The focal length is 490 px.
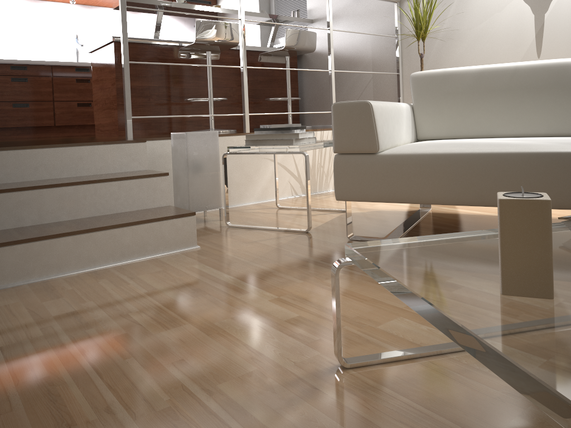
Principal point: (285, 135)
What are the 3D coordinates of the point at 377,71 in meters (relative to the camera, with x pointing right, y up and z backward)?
(0.80, 0.56, -4.21)

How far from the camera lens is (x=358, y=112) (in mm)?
1865

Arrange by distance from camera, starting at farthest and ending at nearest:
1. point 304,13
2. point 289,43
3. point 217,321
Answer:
1. point 304,13
2. point 289,43
3. point 217,321

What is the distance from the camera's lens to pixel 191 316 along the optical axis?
4.27 ft

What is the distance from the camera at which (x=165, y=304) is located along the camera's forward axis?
140 centimetres

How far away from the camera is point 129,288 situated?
155cm

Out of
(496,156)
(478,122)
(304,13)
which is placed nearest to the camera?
(496,156)

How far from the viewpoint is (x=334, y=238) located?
210cm

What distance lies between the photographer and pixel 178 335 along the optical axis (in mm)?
1184

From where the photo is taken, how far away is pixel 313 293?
144cm

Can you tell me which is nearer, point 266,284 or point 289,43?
point 266,284

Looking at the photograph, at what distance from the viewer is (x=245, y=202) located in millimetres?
3061

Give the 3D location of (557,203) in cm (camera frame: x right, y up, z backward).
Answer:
(88, -22, -157)

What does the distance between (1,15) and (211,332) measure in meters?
5.45

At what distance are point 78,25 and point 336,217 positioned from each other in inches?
184

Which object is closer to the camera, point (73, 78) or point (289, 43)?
point (289, 43)

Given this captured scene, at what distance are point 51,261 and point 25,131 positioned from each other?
3820 mm

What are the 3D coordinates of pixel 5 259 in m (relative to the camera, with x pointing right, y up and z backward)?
(-0.92, -0.41, -1.61)

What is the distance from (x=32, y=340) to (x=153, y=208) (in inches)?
38.7

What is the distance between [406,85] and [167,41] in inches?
79.2

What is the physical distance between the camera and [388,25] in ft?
13.4

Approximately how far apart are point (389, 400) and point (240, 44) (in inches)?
98.0

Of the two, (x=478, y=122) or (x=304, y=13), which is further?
(x=304, y=13)
